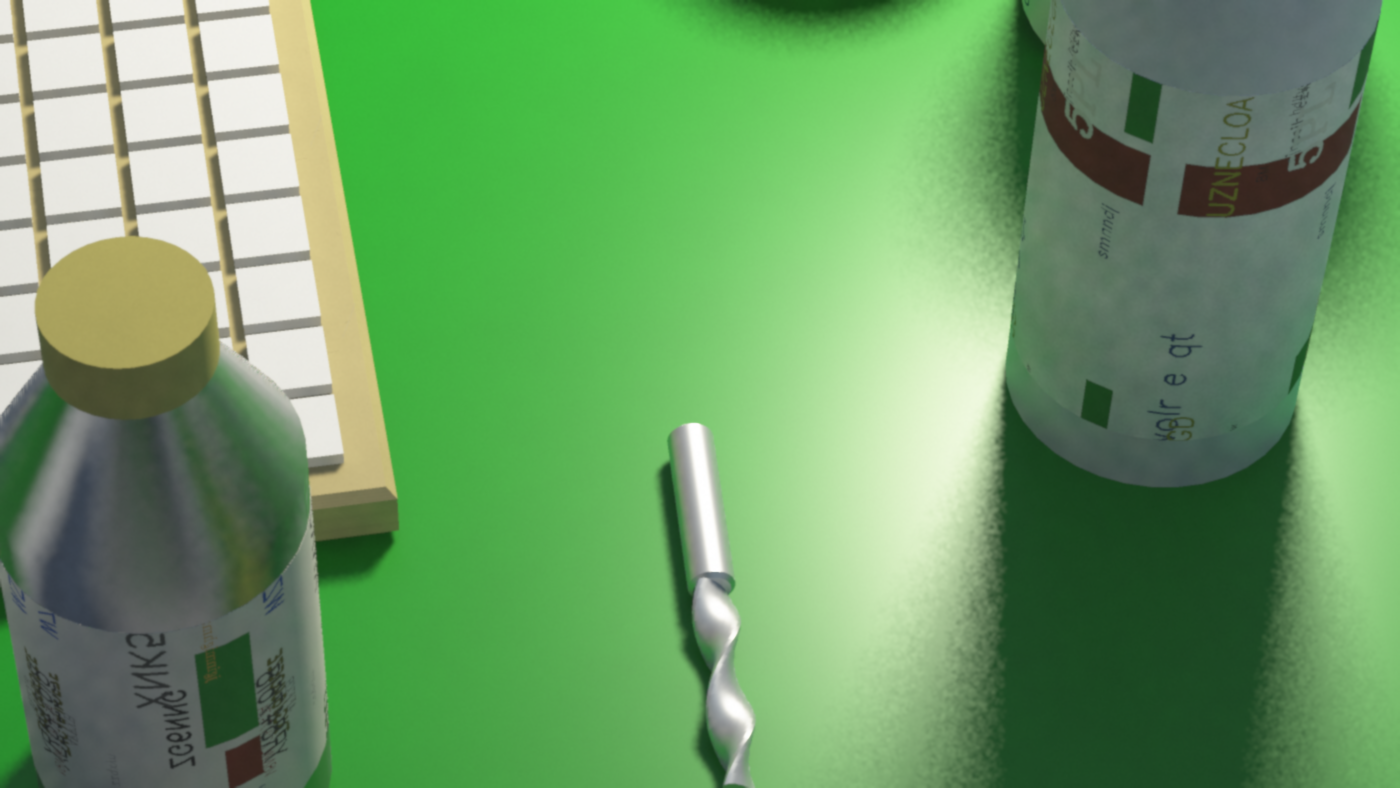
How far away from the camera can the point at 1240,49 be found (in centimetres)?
70.4

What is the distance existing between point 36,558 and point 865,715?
0.590 ft

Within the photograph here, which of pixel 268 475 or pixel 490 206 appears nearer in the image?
pixel 268 475

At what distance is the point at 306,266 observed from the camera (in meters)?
0.81

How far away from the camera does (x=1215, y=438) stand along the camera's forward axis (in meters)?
0.79

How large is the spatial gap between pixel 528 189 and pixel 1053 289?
0.14 m

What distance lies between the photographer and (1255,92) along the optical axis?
28.06 inches

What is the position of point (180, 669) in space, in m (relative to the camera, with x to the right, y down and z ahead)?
(-0.091, 0.048, 0.676)

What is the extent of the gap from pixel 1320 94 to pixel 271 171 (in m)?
0.23

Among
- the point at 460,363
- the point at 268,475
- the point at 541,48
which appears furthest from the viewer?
the point at 541,48

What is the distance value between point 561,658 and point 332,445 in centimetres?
6.4

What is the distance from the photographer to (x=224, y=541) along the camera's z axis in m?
0.66

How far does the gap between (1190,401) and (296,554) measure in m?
0.20

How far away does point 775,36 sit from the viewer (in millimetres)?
884

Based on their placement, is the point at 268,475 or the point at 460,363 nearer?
the point at 268,475

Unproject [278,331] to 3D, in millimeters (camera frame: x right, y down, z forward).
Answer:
(-88, -13, 802)

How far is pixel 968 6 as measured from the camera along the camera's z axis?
2.928ft

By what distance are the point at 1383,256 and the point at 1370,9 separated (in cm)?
13.7

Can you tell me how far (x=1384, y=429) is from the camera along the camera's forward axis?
0.81 metres

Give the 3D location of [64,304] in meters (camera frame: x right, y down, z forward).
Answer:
(-0.106, -0.015, 0.643)

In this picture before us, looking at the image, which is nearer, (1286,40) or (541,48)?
(1286,40)

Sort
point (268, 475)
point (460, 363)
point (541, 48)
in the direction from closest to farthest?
point (268, 475), point (460, 363), point (541, 48)

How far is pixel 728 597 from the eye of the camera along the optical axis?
771 millimetres
